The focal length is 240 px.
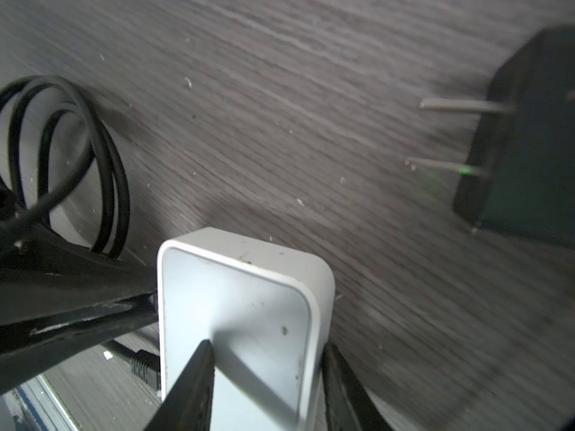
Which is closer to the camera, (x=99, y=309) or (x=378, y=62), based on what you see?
(x=378, y=62)

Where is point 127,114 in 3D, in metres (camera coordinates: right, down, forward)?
(-0.082, -0.049, 0.120)

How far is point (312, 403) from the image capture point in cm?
8.5

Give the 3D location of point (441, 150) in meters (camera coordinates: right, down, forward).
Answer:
(0.044, -0.017, 0.072)

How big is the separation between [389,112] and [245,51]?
0.185 ft

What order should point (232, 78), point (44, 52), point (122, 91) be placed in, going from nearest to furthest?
1. point (232, 78)
2. point (122, 91)
3. point (44, 52)

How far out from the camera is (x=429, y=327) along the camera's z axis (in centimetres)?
8.1

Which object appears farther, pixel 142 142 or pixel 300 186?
pixel 142 142

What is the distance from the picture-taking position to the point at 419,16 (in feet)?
0.23

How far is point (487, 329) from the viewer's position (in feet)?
0.25

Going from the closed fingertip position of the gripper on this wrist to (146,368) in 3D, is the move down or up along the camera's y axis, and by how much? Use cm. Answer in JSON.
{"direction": "down", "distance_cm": 2.9}

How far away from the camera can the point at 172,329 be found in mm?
98

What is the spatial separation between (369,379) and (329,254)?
47mm

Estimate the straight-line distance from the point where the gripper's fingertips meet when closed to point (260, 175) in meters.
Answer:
0.07

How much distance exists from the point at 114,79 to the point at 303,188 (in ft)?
0.37

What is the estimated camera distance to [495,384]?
0.253ft

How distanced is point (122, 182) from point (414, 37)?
0.451 ft

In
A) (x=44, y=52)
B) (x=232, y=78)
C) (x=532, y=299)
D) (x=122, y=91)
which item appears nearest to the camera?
(x=532, y=299)

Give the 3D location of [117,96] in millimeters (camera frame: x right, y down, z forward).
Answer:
(-88, -58, 121)

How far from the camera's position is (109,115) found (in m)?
0.13

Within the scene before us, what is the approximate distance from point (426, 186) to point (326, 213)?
1.25 inches

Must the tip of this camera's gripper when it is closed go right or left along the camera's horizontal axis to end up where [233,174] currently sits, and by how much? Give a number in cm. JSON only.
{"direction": "left", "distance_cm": 1.7}

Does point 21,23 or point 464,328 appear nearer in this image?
point 464,328

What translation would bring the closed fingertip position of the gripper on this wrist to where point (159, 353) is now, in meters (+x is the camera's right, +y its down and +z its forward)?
(-0.073, 0.029, 0.051)

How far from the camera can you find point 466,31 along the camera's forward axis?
2.61 inches

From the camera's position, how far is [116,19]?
0.369 ft

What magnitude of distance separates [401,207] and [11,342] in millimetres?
148
